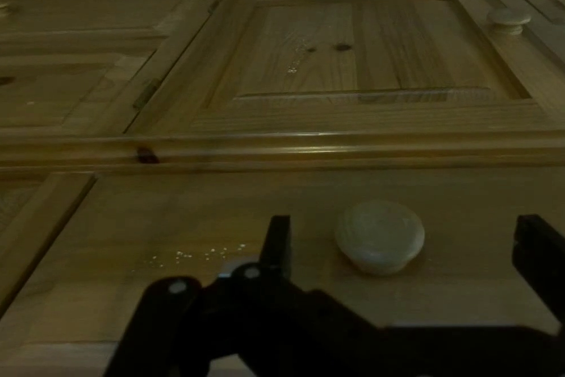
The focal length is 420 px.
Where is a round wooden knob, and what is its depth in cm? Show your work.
Position in the image: (507, 19)
Opposite edges: (488, 17), (523, 24)
Apparent size = sqrt((523 - 488)^2 + (24 - 17)^2) = 36 px
Real size: about 3.8 cm
Distance from the camera = focal length * real size / apparent size = 420 * 3.8 / 36 = 44.3 cm
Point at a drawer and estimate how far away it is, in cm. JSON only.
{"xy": [159, 225], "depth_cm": 24.5}
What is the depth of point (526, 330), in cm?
9.6
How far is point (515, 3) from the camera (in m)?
0.532
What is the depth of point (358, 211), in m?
0.218
